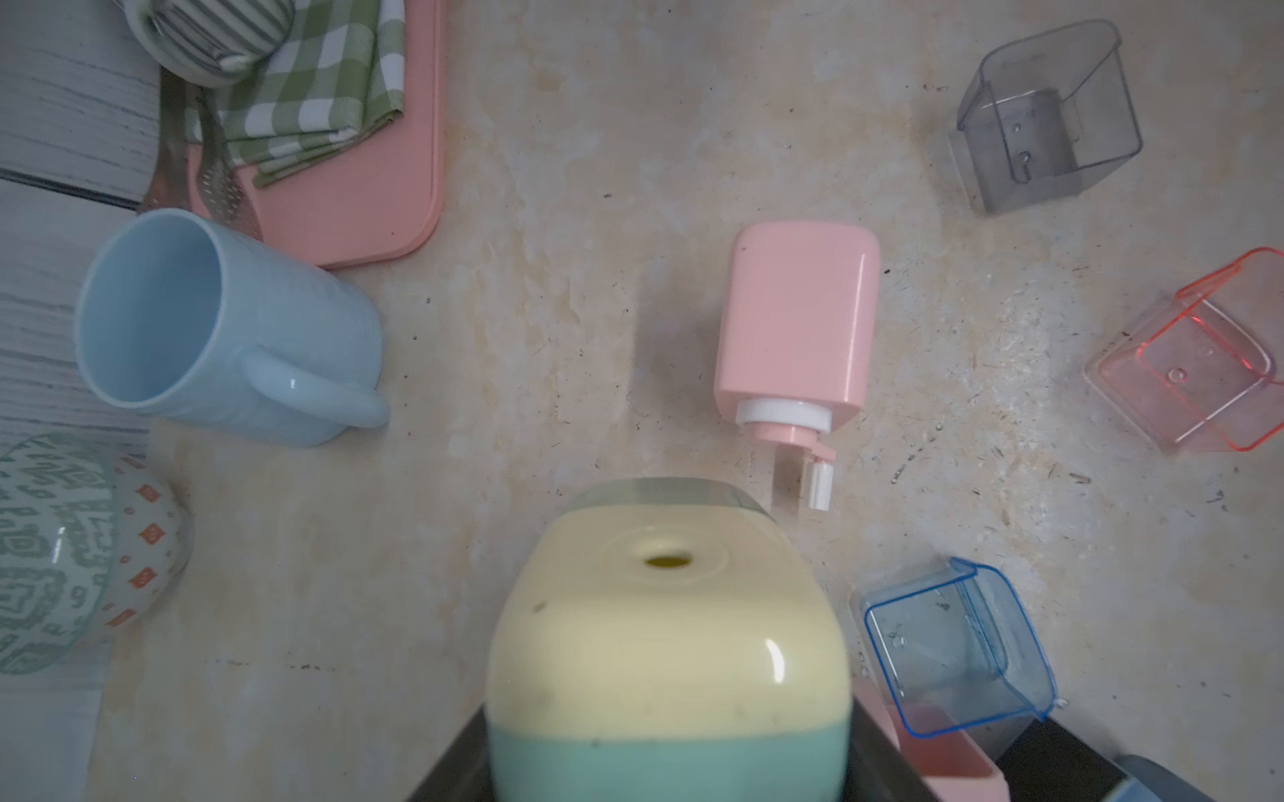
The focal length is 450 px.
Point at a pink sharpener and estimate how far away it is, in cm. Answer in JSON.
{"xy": [796, 341], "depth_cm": 15.1}
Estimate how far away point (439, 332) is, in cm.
26.4
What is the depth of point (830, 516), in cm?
21.2
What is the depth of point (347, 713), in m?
0.243
